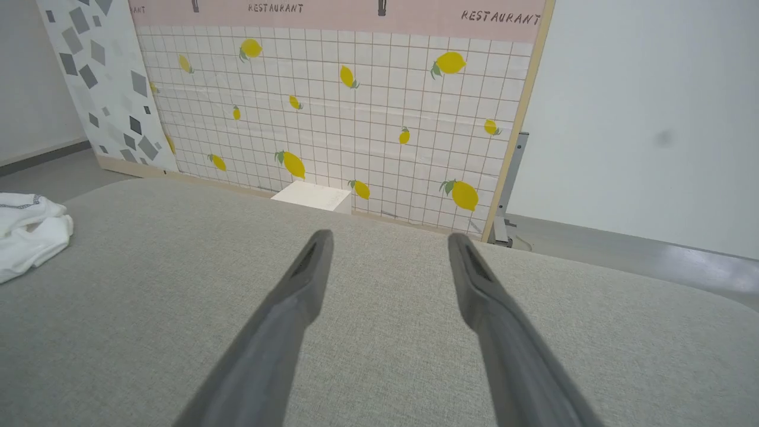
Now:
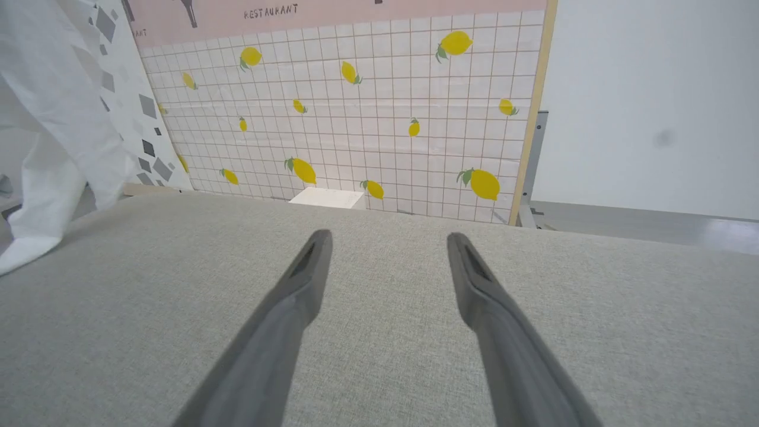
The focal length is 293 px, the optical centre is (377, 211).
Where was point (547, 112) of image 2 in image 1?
[527, 134]
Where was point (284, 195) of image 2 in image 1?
[272, 186]
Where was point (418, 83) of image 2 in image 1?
[412, 95]
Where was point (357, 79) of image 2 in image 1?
[354, 84]
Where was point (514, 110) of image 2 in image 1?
[498, 131]
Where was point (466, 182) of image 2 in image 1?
[448, 192]
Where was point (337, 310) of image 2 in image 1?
[329, 307]
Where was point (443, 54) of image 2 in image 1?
[438, 72]
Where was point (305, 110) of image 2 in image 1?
[300, 107]
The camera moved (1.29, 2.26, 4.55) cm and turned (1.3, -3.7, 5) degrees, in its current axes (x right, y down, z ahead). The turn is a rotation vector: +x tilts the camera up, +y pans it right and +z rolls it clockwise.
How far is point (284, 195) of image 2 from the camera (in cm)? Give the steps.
Same point in image 1: (272, 186)
Lens distortion: small
With the camera's turn undone = (272, 186) rotated by (-1.3, 3.7, -5) degrees = (292, 201)
Disparity in x = 292 - 284 = 8 px, too small to triangulate
Depth: about 108.2 cm
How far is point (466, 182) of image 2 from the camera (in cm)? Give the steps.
Same point in image 1: (448, 192)
Lens distortion: small
With the camera's turn undone = (448, 192) rotated by (-1.3, 3.7, -5) degrees = (467, 191)
Disparity in y = 191 - 182 = 9 px, too small to triangulate
Depth: about 84.9 cm
